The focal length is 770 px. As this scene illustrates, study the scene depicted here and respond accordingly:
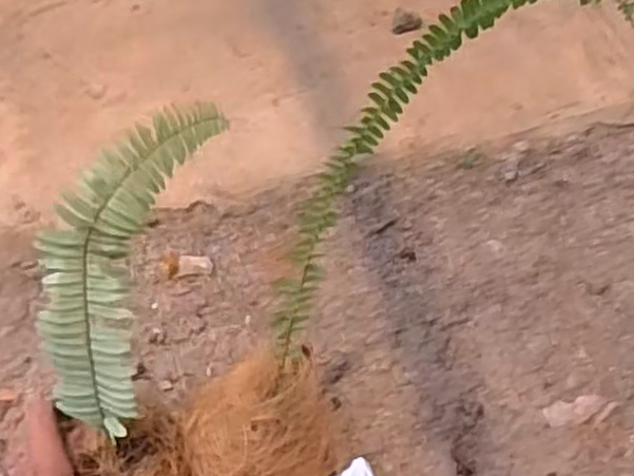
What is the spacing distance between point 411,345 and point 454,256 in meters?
0.10

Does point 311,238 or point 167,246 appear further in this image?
point 167,246

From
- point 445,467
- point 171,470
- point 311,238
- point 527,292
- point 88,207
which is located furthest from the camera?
point 527,292

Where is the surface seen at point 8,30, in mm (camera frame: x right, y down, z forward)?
(-317, -214, 828)

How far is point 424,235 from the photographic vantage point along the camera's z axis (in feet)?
2.36

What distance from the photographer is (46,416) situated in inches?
20.02

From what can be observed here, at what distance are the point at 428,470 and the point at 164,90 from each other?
1.478 ft

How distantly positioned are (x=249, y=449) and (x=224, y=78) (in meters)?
0.41

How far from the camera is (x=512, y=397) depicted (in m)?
0.64

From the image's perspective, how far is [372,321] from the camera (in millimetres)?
665

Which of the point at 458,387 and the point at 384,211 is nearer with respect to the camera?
the point at 458,387

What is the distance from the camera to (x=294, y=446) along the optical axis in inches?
20.67

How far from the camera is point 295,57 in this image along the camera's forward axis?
0.81m

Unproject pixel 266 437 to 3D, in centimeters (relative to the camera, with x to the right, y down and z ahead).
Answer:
(-3.4, 13.5, 51.8)

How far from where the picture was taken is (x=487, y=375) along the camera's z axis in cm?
64.8

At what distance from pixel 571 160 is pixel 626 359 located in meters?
0.21

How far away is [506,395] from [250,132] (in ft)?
1.14

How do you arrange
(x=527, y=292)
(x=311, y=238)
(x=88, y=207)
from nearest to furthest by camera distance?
1. (x=88, y=207)
2. (x=311, y=238)
3. (x=527, y=292)

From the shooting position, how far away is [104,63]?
806 millimetres

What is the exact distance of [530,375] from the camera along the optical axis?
648mm

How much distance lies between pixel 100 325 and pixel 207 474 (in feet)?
0.47

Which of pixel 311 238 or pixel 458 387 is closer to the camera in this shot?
pixel 311 238

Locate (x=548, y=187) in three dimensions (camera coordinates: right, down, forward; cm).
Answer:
(22.5, -4.9, 74.3)
